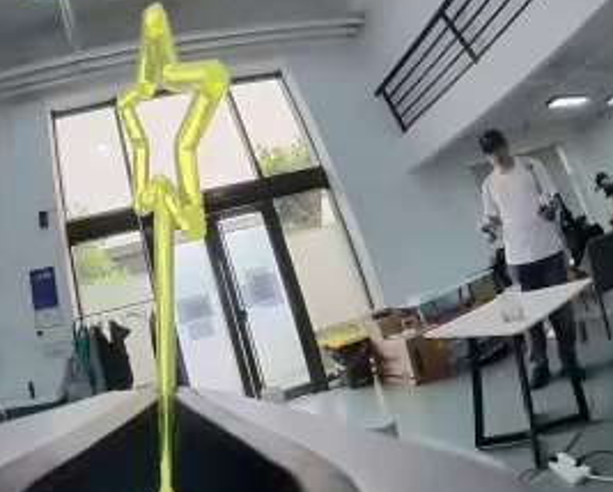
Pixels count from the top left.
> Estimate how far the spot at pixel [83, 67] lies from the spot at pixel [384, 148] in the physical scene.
It's about 4.13m.
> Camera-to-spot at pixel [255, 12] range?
4.70m.
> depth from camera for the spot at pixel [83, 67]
It's 3.32m away.
